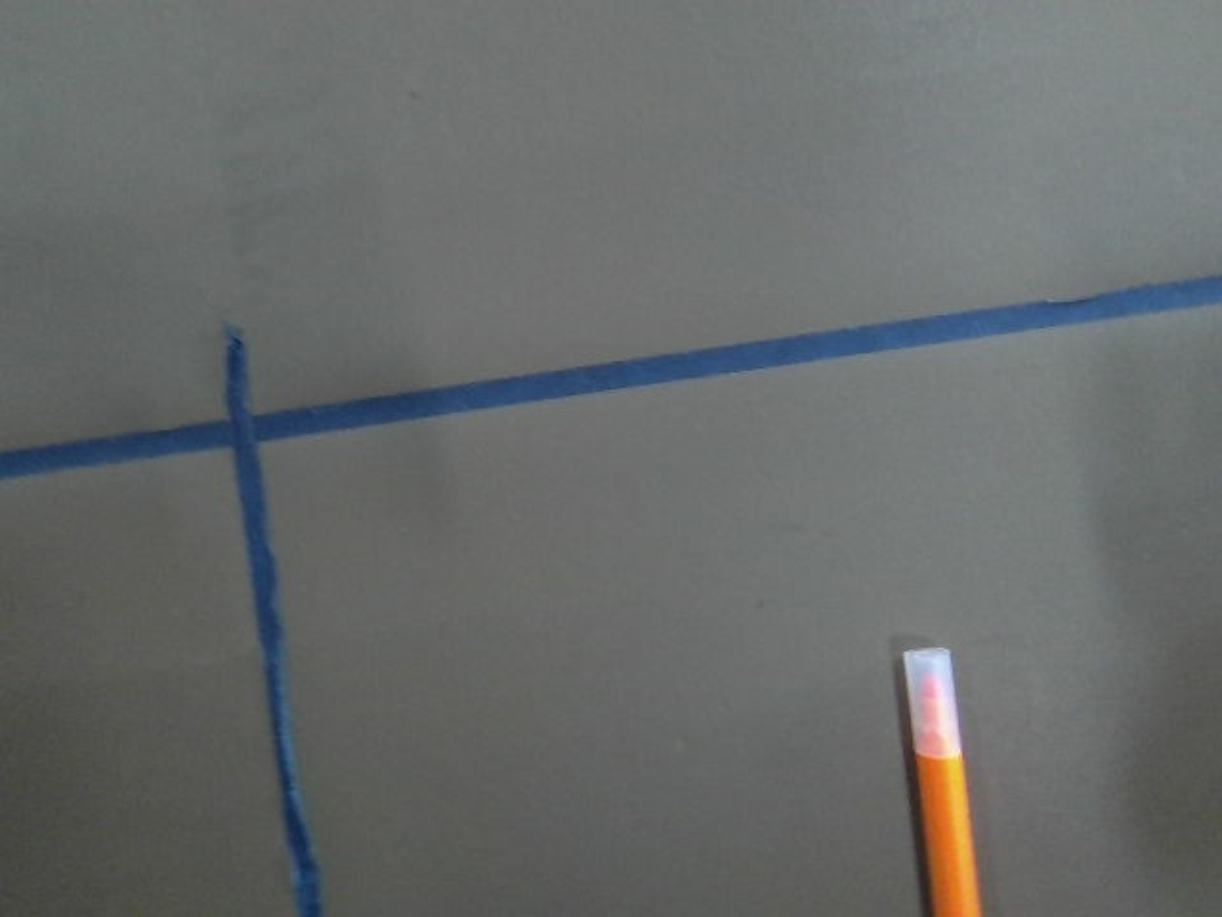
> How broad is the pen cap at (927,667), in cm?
1.6 cm
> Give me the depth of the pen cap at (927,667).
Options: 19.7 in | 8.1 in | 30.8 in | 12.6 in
12.6 in
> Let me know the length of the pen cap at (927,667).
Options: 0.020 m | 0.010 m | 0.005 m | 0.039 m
0.039 m
